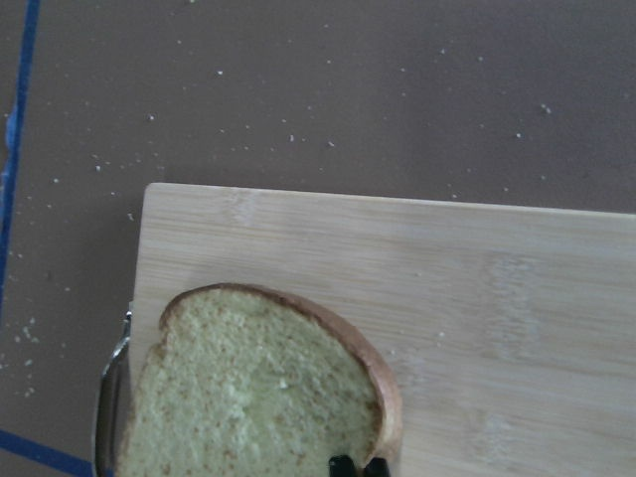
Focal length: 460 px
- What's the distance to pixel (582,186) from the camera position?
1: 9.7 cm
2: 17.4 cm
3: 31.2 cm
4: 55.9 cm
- 2
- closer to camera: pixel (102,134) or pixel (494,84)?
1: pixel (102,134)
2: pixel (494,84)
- 2
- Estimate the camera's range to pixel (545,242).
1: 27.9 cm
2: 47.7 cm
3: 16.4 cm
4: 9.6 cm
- 3
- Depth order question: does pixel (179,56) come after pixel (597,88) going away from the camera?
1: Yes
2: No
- 1
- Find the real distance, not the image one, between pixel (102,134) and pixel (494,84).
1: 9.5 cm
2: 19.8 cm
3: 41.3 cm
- 2
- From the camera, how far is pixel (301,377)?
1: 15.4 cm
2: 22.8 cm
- 1
